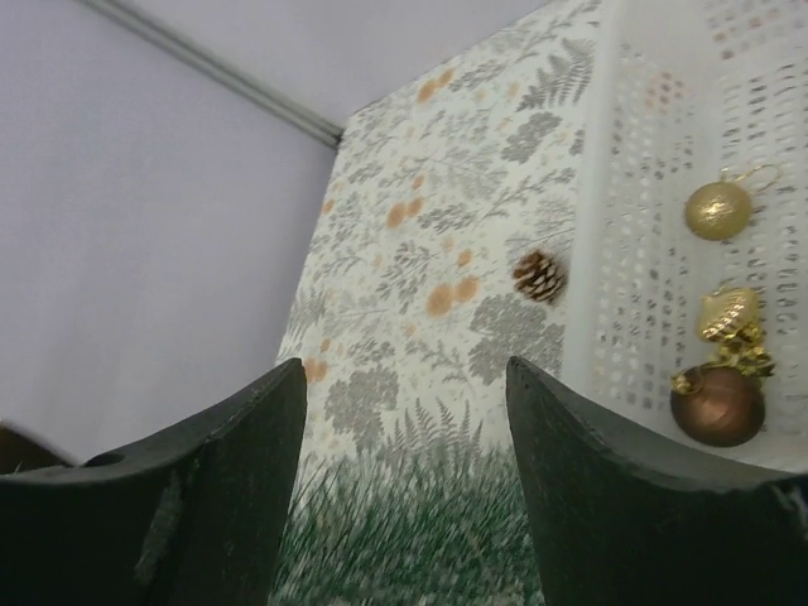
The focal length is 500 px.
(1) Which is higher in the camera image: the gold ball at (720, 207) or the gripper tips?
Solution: the gold ball at (720, 207)
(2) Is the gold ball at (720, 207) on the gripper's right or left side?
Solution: right
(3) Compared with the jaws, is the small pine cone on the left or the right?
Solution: right
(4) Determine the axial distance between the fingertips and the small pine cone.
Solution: approx. 21.6 centimeters
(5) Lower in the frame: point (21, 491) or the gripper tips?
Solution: point (21, 491)
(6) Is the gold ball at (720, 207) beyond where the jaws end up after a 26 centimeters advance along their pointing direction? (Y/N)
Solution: N
